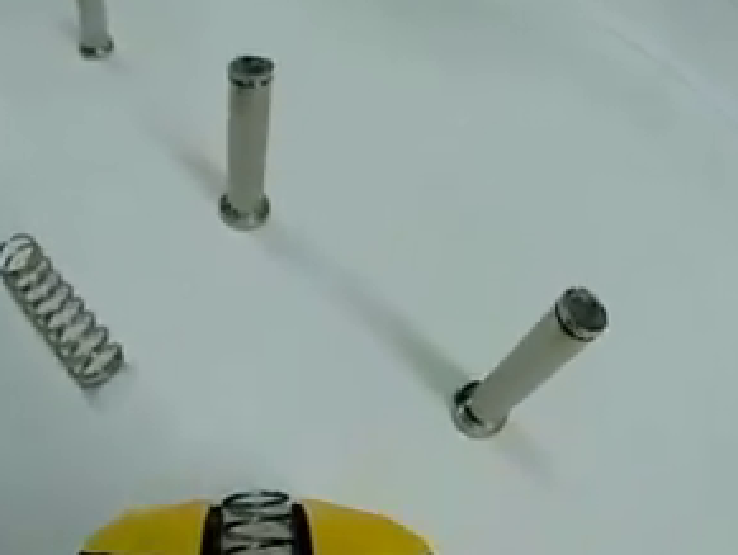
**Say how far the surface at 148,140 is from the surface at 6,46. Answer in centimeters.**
11.4 centimeters

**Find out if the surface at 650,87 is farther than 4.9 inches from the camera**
Yes

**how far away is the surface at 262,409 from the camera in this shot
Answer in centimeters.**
13.6 centimeters

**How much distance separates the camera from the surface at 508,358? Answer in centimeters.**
13.1 centimeters

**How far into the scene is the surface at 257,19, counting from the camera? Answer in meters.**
0.245 meters

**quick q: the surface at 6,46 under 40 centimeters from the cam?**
Yes

